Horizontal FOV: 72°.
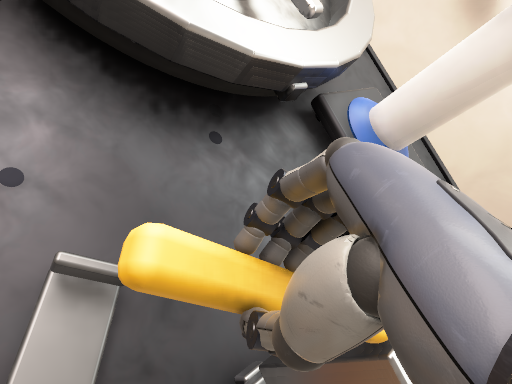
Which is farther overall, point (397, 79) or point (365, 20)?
point (397, 79)

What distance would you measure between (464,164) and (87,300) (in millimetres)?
2537

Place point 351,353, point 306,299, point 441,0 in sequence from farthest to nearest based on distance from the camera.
point 441,0 → point 351,353 → point 306,299

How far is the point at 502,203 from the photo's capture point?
2.258 meters

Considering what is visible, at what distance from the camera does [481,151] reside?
2268mm

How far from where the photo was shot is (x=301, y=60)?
0.623 meters

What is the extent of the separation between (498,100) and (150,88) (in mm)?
2288

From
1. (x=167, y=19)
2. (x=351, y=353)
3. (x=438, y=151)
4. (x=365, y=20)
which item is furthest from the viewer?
(x=438, y=151)

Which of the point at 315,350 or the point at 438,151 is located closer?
the point at 315,350

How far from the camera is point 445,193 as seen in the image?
0.327ft

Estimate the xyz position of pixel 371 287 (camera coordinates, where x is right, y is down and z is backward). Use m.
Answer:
(0.030, 0.025, -0.091)

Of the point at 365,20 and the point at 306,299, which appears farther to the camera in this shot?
the point at 365,20

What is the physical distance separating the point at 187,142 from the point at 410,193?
0.516 metres

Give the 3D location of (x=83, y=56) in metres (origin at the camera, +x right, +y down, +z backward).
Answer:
(-0.264, -0.207, -0.541)

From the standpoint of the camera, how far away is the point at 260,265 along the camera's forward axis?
0.189 meters

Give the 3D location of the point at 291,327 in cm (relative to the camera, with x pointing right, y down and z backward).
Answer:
(1.1, 4.3, -11.3)

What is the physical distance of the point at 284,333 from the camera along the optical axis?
4.71 inches

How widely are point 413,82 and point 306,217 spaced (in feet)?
2.073

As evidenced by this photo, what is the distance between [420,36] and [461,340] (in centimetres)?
273.1

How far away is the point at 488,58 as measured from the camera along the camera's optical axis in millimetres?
596

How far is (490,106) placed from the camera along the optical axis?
85.52 inches

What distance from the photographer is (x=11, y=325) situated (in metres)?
0.362

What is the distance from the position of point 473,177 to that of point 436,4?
3.724 ft
